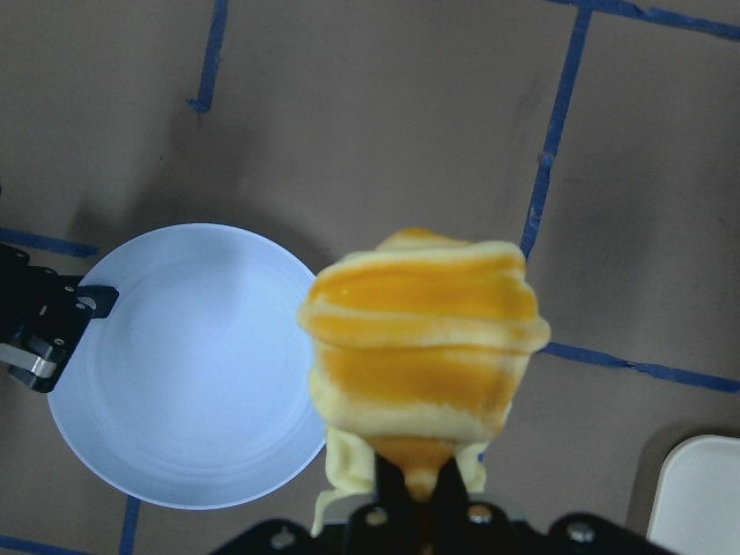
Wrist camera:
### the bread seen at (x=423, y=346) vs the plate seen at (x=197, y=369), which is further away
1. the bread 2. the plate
2

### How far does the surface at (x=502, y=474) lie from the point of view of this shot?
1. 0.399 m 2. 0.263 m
1

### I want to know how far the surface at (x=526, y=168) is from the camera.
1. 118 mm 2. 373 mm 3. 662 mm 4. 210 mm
2

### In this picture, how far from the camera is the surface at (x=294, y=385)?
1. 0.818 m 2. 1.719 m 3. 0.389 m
3

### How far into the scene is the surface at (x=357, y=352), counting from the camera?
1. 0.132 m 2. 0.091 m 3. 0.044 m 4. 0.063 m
1

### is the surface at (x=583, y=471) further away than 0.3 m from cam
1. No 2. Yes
2

